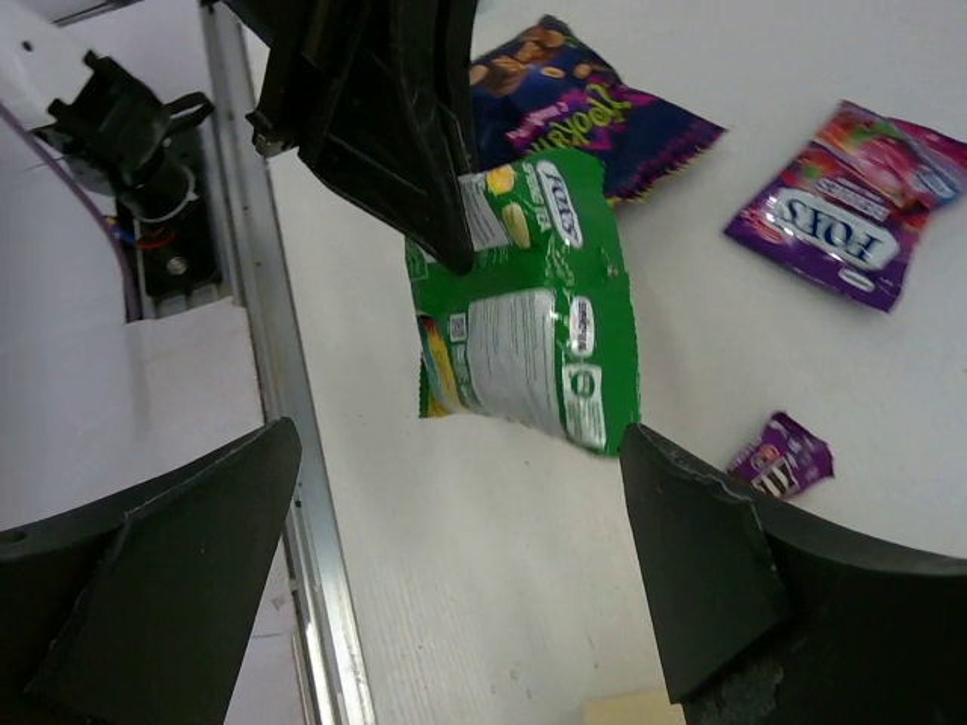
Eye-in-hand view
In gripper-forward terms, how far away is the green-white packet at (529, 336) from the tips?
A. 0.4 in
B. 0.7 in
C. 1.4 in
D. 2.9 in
D
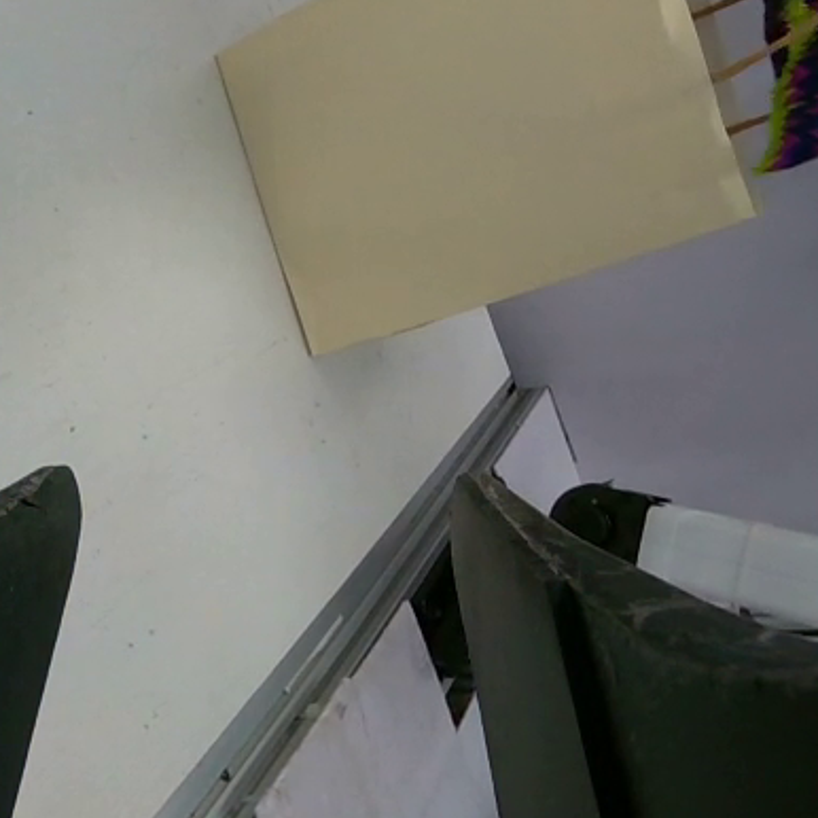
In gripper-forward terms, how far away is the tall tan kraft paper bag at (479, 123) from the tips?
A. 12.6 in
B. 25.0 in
A
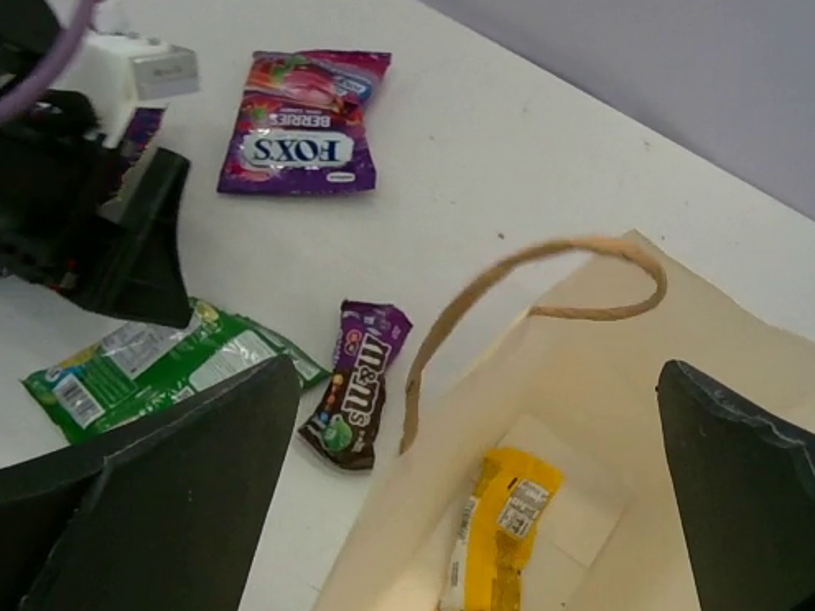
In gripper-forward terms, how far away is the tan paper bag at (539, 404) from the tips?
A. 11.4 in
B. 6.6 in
B
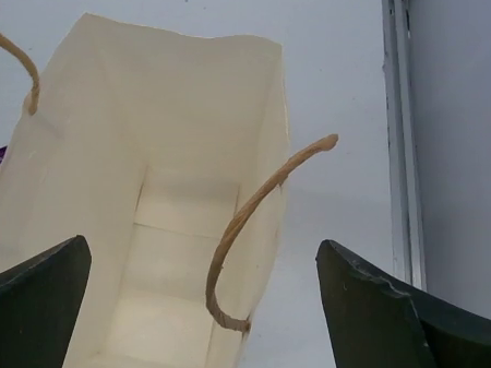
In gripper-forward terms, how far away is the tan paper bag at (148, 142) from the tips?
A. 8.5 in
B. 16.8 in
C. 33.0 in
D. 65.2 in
A
